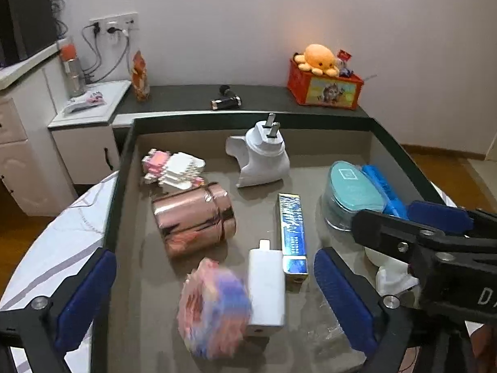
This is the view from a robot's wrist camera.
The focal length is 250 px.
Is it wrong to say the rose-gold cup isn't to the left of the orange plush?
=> Yes
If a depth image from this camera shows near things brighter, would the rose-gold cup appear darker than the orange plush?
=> No
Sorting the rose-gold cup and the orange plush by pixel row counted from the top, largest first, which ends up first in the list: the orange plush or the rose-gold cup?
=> The rose-gold cup
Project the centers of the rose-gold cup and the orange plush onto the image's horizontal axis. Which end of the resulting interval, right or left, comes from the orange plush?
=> Right
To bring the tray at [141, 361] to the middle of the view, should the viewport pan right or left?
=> Left
